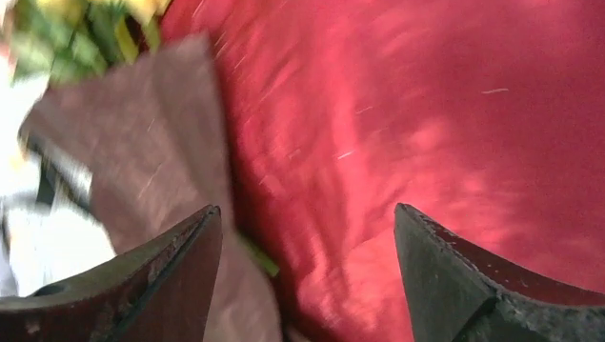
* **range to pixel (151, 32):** 33.6 centimeters
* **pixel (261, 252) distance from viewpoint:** 32.2 centimeters
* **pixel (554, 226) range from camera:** 19.7 centimeters
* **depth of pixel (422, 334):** 11.2 centimeters
